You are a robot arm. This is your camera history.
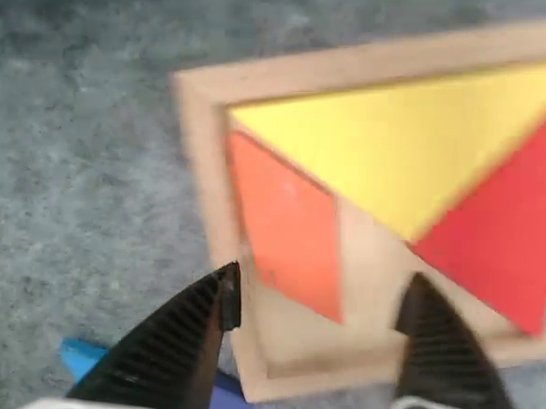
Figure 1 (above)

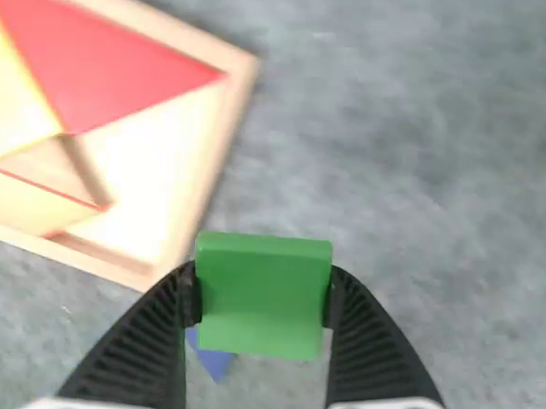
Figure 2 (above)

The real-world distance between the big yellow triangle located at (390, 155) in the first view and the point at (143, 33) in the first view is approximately 77 mm.
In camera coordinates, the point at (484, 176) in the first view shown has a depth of 130 mm.
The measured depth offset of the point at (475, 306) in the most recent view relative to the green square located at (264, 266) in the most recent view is 105 mm.
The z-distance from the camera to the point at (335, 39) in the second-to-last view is 117 mm.
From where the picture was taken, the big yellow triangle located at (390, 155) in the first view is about 126 mm away.
